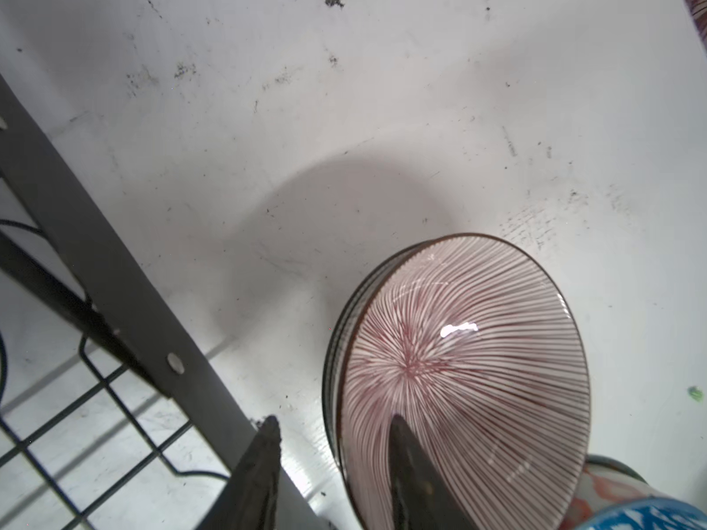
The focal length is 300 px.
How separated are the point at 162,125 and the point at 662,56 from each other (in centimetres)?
37.8

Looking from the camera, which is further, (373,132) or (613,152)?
(613,152)

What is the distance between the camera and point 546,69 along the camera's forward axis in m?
0.223

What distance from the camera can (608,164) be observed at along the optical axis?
237 millimetres

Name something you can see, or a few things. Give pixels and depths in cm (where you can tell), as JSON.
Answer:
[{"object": "mauve-striped bowl", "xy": [461, 358], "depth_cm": 16.1}, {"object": "side rail", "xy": [93, 230]}]

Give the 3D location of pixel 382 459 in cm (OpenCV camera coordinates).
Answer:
(1.2, 7.8, 13.1)

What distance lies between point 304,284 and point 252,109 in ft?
0.318

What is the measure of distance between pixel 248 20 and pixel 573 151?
0.769 ft

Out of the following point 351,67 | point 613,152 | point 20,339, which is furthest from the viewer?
point 613,152

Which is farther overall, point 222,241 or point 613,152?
point 613,152

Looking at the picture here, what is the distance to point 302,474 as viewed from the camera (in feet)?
0.544

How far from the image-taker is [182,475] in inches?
5.72

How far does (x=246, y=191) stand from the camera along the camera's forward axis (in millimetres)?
160

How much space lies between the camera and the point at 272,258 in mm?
164

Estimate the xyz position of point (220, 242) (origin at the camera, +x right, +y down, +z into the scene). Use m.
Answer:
(-0.072, -0.011, 0.156)

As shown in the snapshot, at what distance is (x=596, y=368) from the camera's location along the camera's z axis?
0.228 metres

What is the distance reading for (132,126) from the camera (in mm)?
145

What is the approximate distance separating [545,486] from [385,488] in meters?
0.067
